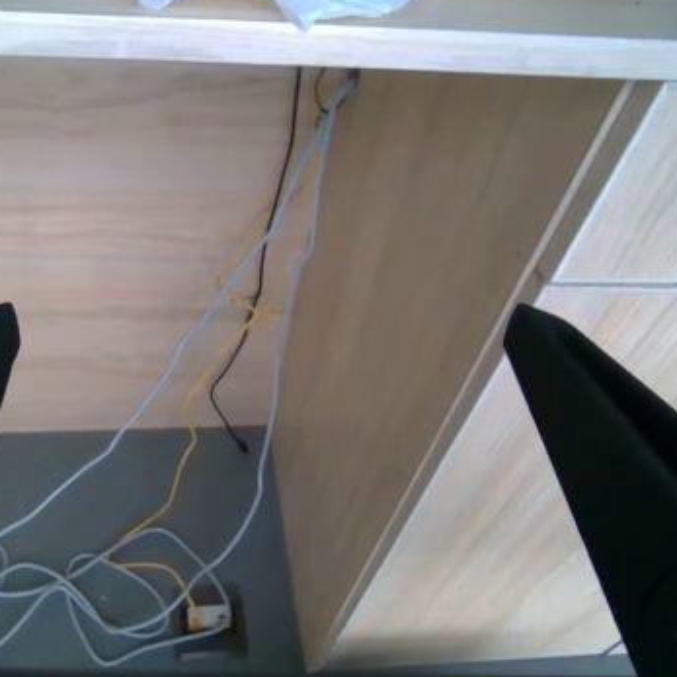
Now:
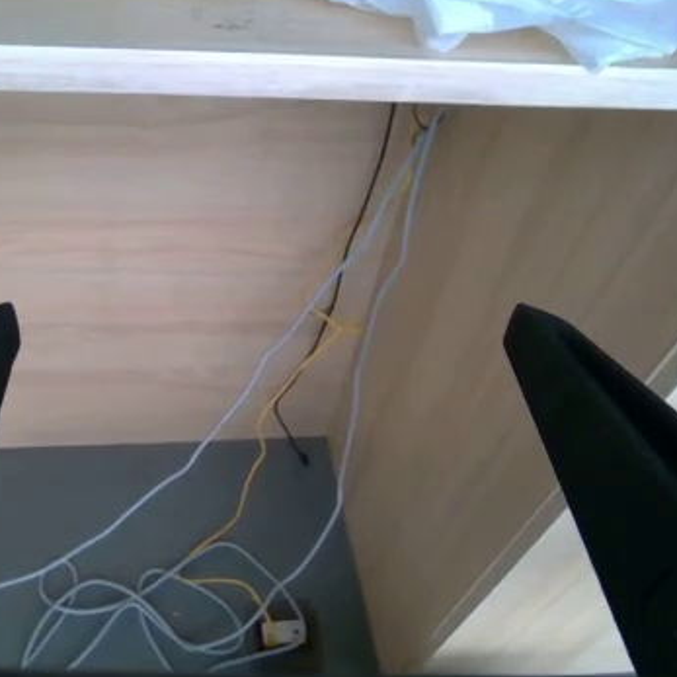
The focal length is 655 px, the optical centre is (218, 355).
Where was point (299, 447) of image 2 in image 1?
[237, 436]
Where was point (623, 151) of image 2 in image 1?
[466, 126]
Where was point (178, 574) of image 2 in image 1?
[108, 558]
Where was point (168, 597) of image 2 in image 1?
[96, 581]
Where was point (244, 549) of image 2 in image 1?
[176, 534]
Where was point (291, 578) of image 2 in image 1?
[217, 563]
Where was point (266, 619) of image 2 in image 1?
[189, 603]
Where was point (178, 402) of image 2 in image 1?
[114, 389]
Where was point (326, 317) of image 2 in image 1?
[249, 303]
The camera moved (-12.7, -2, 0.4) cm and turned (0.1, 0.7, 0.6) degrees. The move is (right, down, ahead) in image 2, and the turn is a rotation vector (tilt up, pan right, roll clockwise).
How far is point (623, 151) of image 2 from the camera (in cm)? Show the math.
Same point in image 1: (466, 126)
Lens distortion: small
Without the rotation = (466, 126) rotated by (-0.1, -0.7, -0.6) degrees = (454, 126)
Shift in x = 454 - 623 = -169 px
Pixels from centre = 454 - 218 = 236 px
Depth = (focal length * move right - pixels from centre * move ahead) / shift = (655 * (-12.7) - 236 * 0.4) / (-169) = (-8318.5 - 94.4) / (-169) = -8412.9 / (-169) = 49.8 cm
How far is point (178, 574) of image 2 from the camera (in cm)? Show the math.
Same point in image 1: (108, 558)
Lens distortion: small
Without the rotation = (108, 558) rotated by (-0.1, -0.7, -0.6) degrees = (102, 561)
Shift in x = 102 - 178 = -76 px
Pixels from centre = 102 - 218 = -116 px
Depth = (focal length * move right - pixels from centre * move ahead) / shift = (655 * (-12.7) - (-116) * 0.4) / (-76) = (-8318.5 - (-46.4)) / (-76) = -8272.1 / (-76) = 108.8 cm
